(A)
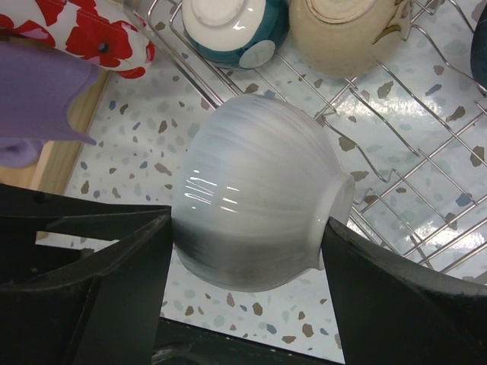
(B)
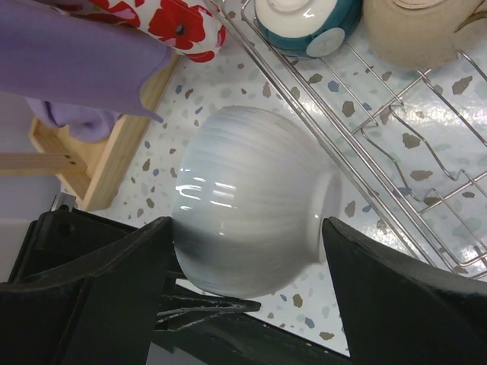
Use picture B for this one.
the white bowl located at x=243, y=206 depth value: 133 mm.
